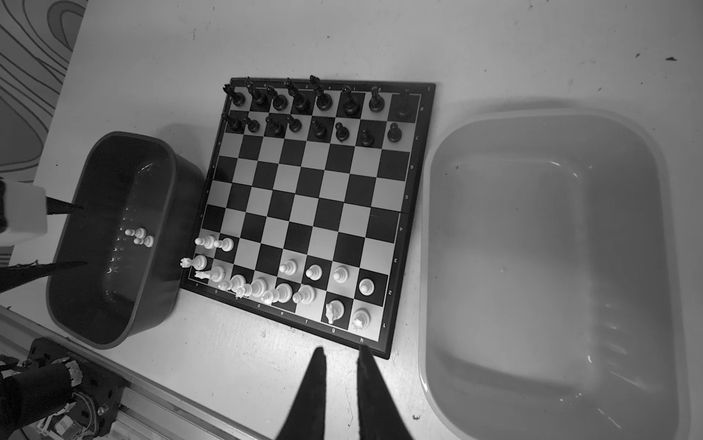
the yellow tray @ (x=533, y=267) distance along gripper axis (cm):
13.1
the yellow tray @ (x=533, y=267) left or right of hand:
right
